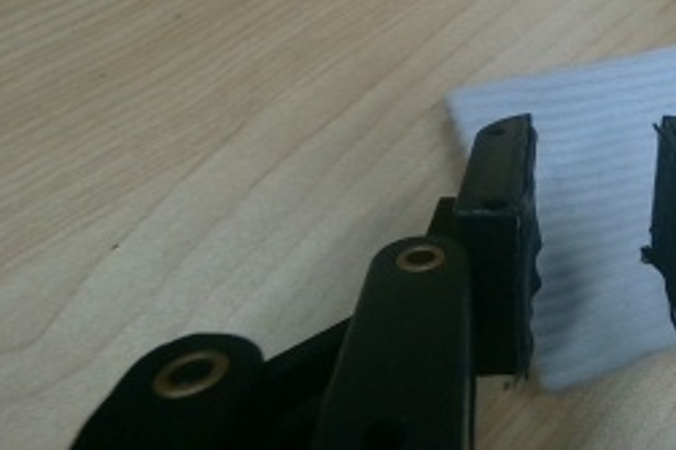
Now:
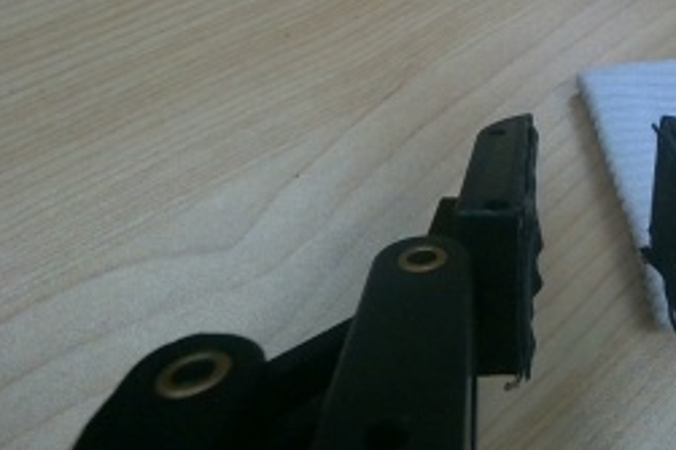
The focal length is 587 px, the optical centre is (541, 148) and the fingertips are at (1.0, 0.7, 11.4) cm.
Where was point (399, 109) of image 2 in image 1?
[242, 152]
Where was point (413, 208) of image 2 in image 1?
[281, 252]
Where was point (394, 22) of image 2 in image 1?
[233, 50]
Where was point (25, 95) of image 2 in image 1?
out of view
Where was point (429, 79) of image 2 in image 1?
[276, 114]
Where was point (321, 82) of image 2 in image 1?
[146, 129]
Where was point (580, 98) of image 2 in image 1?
[449, 124]
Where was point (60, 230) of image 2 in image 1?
out of view
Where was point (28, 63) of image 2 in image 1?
out of view
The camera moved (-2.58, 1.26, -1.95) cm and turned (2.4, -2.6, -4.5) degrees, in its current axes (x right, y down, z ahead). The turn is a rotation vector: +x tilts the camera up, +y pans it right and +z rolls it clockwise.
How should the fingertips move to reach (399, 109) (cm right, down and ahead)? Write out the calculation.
In image 1: (242, 152)
Lens distortion: small
Without the rotation = (242, 152) rotated by (-2.4, 2.6, 4.5) degrees = (274, 154)
Shift in x = 274 - 399 = -125 px
Pixels from centre = 274 - 541 = -267 px
Depth = (focal length · move right - pixels from centre · move ahead) / shift = (587 · (-2.58) - (-267) · (-1.95)) / (-125) = (-1514.46 - 520.65) / (-125) = -2035.11 / (-125) = 16.3 cm
Right of the camera = (x - centre x) · depth / focal length = (399 - 541) · 16.3 / 587 = -3.9 cm
Down from the camera = (y - centre y) · depth / focal length = (109 - 148) · 16.3 / 587 = -1.1 cm
From the fingertips = (right, down, depth) - fingertips = (-3.9, -1.1, 16.3) - (1.0, 0.7, 11.4) = (-4.9, -1.8, 4.9) cm
Between the fingers? no
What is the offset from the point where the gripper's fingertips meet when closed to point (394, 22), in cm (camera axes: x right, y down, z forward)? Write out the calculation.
In image 1: (233, 50)
Lens distortion: small
Without the rotation = (233, 50) rotated by (-2.4, 2.6, 4.5) degrees = (275, 55)
Shift in x = 275 - 394 = -119 px
Pixels from centre = 275 - 541 = -266 px
Depth = (focal length · move right - pixels from centre · move ahead) / shift = (587 · (-2.58) - (-266) · (-1.95)) / (-119) = (-1514.46 - 518.7) / (-119) = -2033.16 / (-119) = 17.1 cm
Right of the camera = (x - centre x) · depth / focal length = (394 - 541) · 17.1 / 587 = -4.3 cm
Down from the camera = (y - centre y) · depth / focal length = (22 - 148) · 17.1 / 587 = -3.7 cm
From the fingertips = (right, down, depth) - fingertips = (-4.3, -3.7, 17.1) - (1.0, 0.7, 11.4) = (-5.3, -4.4, 5.7) cm
Between the fingers? no
